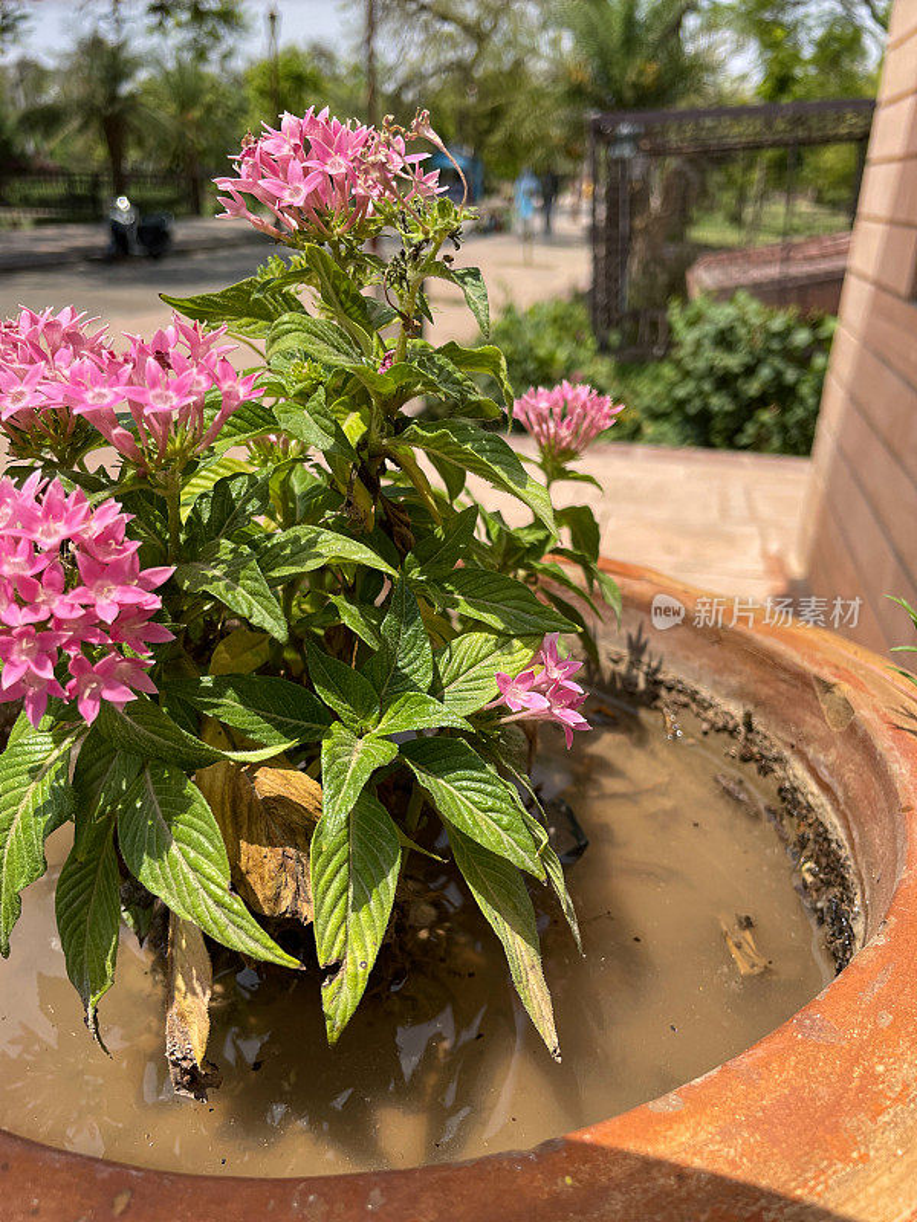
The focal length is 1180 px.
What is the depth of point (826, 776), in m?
0.451
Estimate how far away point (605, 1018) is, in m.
0.411
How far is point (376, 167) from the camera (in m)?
0.379
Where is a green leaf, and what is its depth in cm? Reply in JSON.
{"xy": [352, 903], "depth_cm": 35.2}
